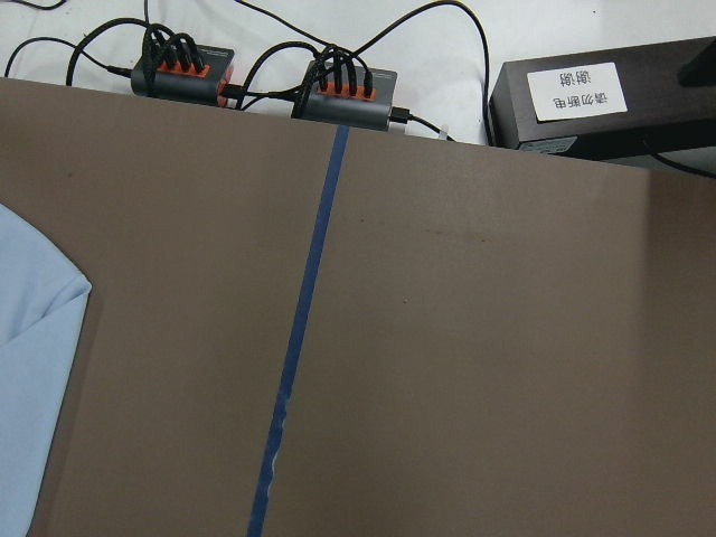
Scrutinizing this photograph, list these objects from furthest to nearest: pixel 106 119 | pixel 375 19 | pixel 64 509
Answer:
pixel 375 19, pixel 106 119, pixel 64 509

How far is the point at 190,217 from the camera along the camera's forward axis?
417mm

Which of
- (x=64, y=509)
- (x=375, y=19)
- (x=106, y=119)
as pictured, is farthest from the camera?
(x=375, y=19)

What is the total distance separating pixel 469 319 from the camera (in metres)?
0.389

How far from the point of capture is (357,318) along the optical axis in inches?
15.44

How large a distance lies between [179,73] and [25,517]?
0.412m

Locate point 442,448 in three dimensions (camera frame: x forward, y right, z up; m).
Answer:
(0.369, 0.059, -0.129)

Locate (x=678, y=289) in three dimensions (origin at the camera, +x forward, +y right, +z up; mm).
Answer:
(387, 239, -17)

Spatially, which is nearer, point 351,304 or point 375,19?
point 351,304

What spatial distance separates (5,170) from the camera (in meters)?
0.434

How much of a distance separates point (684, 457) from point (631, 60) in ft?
1.108

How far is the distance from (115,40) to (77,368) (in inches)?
15.01

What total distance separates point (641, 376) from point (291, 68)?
444 millimetres

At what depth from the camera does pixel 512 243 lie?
40.0 centimetres

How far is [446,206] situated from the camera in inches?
16.10

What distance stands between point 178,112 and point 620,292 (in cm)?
38.3

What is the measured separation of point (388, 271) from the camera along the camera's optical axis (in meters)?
0.399

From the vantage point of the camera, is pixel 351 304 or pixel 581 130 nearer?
pixel 351 304

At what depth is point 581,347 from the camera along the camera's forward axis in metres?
0.381

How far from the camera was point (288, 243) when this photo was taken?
0.408 metres

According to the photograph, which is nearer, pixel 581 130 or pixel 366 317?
pixel 366 317

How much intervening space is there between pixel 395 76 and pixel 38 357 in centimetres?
40.6

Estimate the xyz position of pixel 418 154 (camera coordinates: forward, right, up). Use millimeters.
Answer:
(420, 48, 91)
